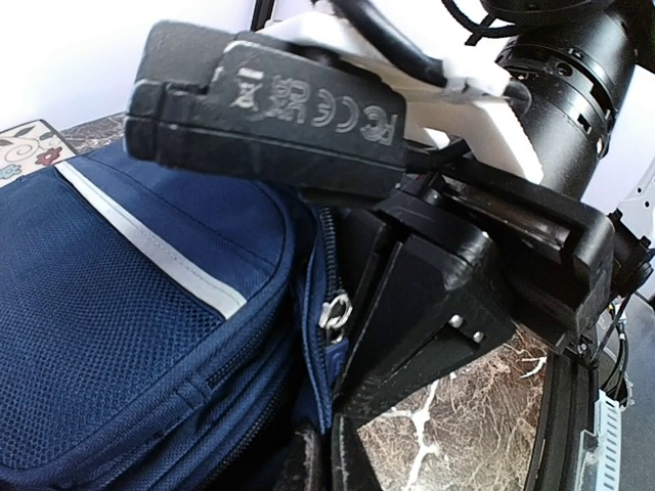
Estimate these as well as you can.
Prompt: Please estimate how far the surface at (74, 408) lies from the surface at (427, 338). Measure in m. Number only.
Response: 0.102

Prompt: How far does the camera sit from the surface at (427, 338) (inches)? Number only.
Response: 3.9

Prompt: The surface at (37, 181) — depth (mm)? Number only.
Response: 147

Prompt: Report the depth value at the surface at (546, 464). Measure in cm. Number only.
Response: 21.7

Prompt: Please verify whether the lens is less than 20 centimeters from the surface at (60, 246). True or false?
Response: True.

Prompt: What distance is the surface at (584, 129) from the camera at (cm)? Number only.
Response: 9.2

